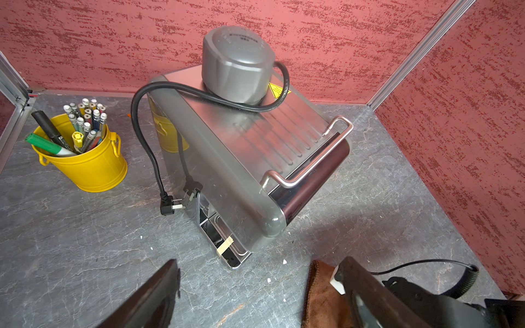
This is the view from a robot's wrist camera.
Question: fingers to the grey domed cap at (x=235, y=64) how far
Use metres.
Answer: Around 0.15 metres, I'd say.

